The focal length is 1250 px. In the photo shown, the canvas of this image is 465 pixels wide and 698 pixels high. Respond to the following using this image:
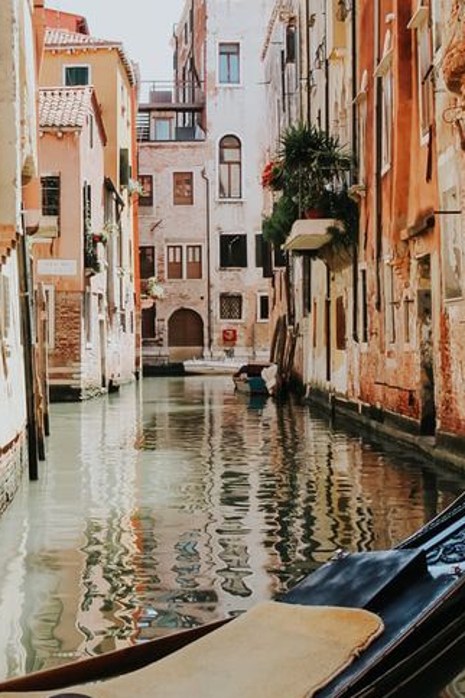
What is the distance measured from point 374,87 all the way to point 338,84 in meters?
3.88

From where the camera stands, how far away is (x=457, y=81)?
382 inches

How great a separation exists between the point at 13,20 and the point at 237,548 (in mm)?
3620

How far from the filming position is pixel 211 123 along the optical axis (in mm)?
41243

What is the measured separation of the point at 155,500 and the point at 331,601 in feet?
19.0

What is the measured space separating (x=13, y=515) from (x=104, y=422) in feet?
29.6

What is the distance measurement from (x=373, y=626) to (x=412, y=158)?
10177 millimetres

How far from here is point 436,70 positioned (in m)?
10.9

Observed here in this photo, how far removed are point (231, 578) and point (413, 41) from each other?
844 centimetres

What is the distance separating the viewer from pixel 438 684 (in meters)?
2.87

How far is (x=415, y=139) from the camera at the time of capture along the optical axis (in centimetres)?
1251

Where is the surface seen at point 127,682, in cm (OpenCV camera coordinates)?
(-22, 70, 264)

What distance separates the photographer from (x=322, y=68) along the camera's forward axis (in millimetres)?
20421

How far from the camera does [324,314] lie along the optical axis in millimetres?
20474

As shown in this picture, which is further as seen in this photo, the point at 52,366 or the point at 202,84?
the point at 202,84

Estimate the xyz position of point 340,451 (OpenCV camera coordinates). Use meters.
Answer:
(1.07, 1.02, 12.40)

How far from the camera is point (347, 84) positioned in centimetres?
1775

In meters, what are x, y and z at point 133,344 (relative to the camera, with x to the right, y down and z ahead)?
(-2.72, -0.12, 34.43)

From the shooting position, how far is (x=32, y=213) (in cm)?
1126

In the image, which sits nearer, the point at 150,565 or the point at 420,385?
the point at 150,565

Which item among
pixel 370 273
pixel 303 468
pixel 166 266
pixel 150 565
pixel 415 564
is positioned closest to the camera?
pixel 415 564

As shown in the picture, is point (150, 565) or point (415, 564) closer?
point (415, 564)

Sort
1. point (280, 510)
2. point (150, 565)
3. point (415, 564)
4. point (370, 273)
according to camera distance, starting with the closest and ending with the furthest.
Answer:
point (415, 564)
point (150, 565)
point (280, 510)
point (370, 273)
